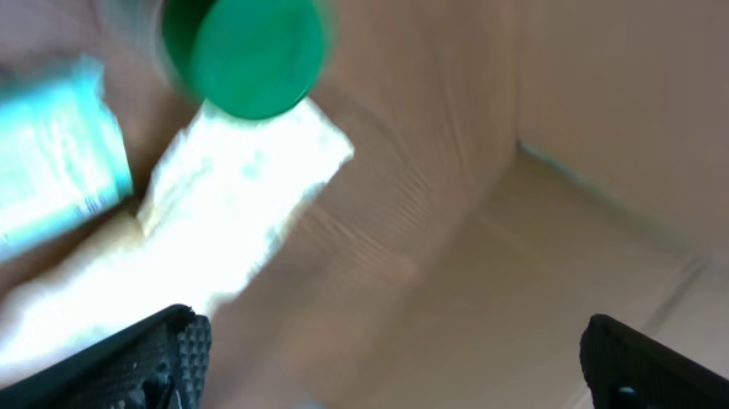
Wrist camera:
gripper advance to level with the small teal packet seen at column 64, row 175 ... 10.0 cm
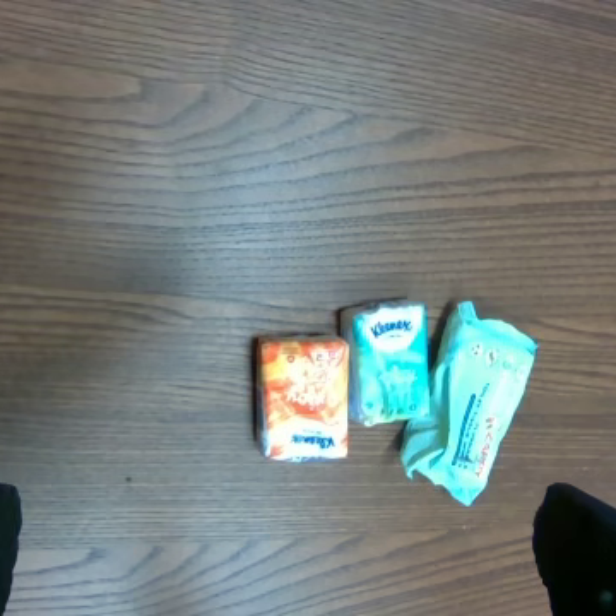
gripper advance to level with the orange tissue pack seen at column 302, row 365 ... 20.9 cm
